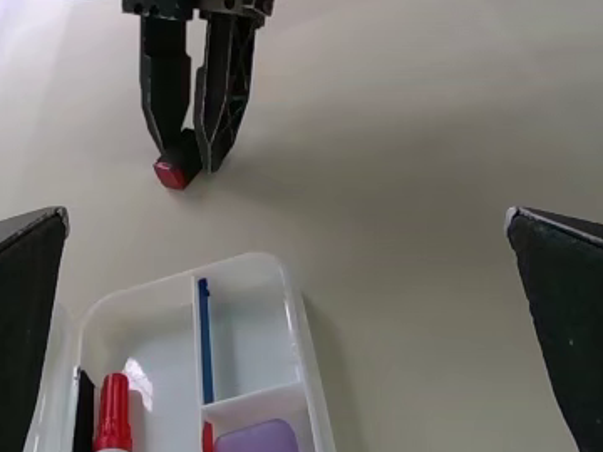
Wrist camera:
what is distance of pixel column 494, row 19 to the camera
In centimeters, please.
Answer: Depth: 35.0 centimeters.
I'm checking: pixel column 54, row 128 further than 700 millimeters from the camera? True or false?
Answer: False.
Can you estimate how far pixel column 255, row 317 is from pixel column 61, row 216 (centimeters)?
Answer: About 16.4 centimeters, straight-line.
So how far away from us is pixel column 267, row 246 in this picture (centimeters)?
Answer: Roughly 28.2 centimeters.
